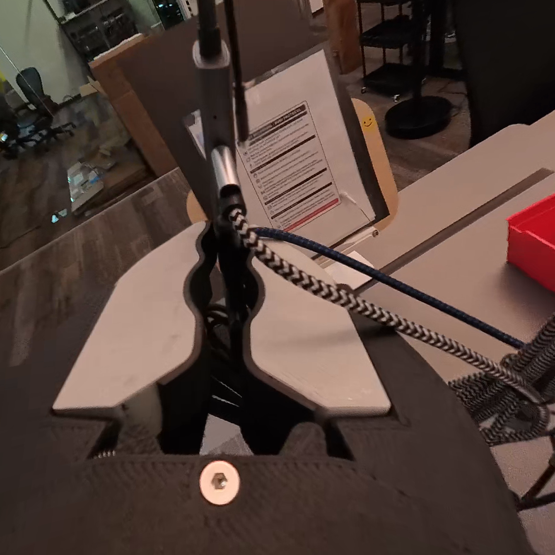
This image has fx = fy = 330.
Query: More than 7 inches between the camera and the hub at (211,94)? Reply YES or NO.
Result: NO
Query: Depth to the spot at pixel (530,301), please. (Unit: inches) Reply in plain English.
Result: 25 inches.
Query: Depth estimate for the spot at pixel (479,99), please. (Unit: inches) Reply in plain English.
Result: Maybe 39 inches.
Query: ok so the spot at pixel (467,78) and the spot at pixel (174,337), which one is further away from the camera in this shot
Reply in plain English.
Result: The spot at pixel (467,78), by depth.
